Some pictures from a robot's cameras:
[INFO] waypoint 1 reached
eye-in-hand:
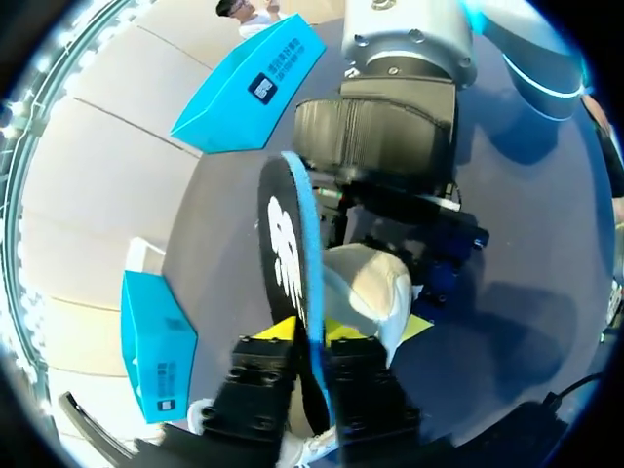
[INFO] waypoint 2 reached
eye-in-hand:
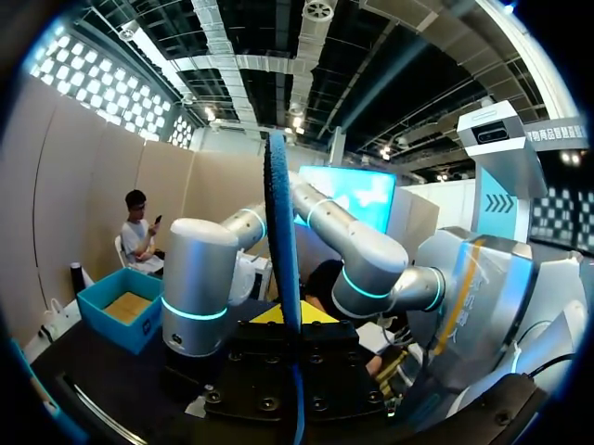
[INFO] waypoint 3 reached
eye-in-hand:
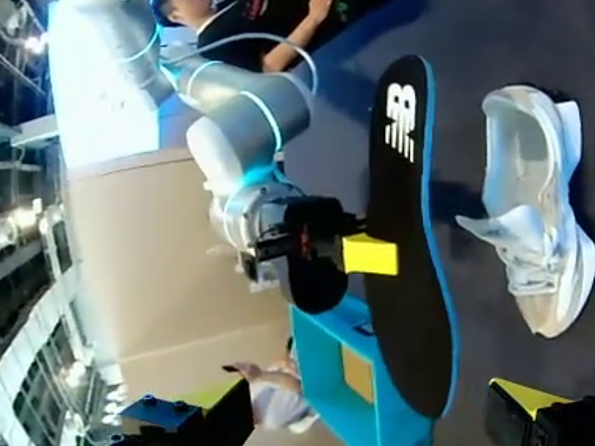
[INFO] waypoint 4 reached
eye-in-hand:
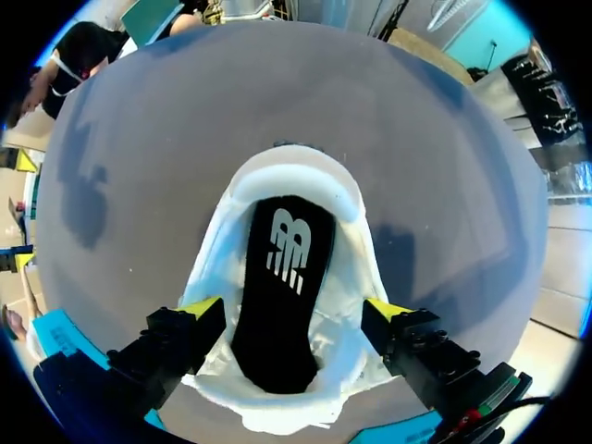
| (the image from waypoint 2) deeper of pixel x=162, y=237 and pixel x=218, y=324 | pixel x=162, y=237 |
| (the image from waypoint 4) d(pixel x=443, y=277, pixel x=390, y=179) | 5.4in |
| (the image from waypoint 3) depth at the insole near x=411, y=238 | 7.9in |
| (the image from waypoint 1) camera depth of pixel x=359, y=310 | 4.1in |
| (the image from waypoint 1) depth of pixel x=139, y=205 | 43.3in |
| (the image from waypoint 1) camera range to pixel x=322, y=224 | 6.8in |
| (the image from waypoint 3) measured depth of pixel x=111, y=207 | 81.0in |
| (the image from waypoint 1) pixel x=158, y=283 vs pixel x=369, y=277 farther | pixel x=158, y=283 |
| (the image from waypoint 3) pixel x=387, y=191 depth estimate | 8.6in |
